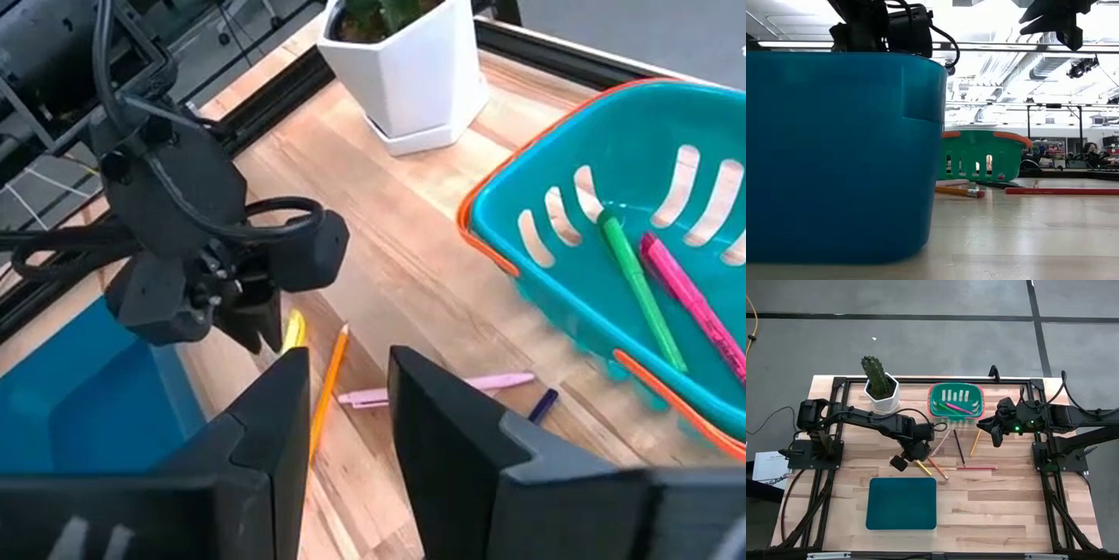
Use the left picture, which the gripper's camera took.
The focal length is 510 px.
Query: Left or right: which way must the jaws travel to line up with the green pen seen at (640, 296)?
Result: right
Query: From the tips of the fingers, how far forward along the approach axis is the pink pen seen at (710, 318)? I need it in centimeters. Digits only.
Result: 18.8
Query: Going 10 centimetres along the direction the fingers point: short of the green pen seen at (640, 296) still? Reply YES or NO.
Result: YES
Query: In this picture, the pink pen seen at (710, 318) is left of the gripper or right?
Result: right
